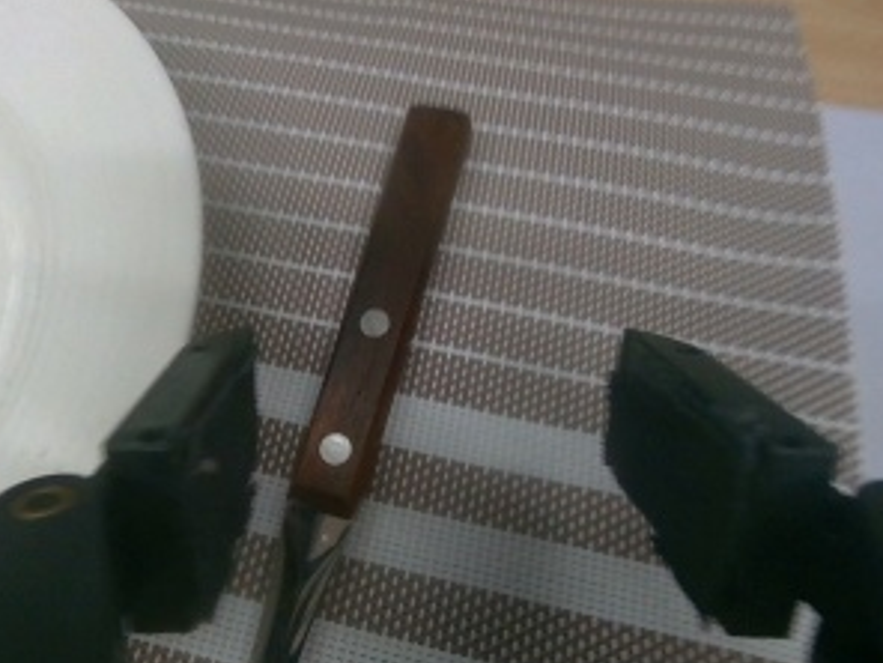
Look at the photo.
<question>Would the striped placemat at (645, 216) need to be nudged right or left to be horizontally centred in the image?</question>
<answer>Left</answer>
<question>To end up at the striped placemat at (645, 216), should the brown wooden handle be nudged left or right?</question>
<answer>Right</answer>
